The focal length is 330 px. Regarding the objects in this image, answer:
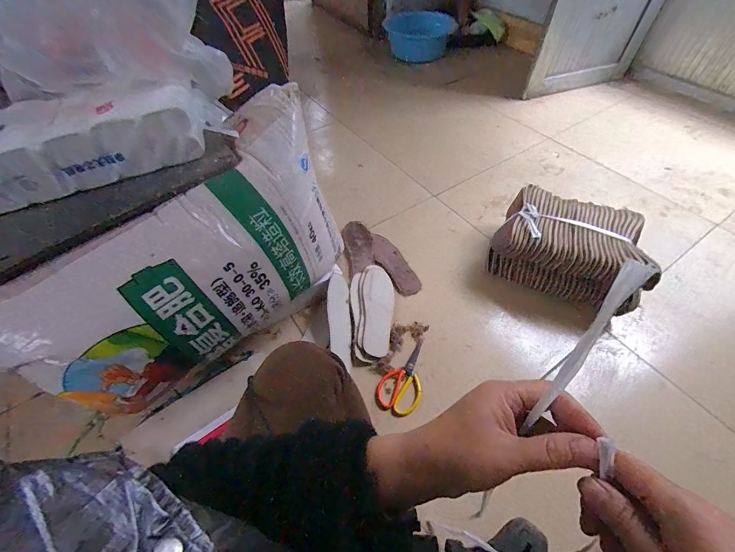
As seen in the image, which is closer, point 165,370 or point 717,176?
point 165,370

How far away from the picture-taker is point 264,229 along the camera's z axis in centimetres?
59.2

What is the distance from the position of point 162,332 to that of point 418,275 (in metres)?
0.624

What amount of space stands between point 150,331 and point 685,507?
2.035 feet

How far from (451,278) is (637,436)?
0.514 m

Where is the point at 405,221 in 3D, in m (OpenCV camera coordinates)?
(0.123, -0.177, 1.080)

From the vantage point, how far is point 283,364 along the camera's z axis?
1.820 ft

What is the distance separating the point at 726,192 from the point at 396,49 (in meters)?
1.669

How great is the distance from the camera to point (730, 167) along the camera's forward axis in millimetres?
1203

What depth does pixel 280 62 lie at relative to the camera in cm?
159.4

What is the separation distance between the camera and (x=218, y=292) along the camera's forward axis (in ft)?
1.862

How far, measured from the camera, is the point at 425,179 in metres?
1.214

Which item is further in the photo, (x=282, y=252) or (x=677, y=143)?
(x=677, y=143)

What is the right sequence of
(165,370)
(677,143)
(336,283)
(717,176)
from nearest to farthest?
(165,370) → (336,283) → (717,176) → (677,143)

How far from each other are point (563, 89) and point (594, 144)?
44.5cm

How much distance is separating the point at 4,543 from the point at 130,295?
47.5cm

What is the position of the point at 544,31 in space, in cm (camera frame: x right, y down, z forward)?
(74.9, -103.5, 140.8)

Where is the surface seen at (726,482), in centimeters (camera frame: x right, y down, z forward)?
(68.8, 39.5, 63.7)

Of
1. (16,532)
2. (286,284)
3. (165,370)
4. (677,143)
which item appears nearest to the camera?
(16,532)

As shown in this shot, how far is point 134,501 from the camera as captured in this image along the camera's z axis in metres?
0.148

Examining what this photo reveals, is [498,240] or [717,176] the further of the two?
[717,176]

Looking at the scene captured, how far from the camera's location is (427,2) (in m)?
2.038

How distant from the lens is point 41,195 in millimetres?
577
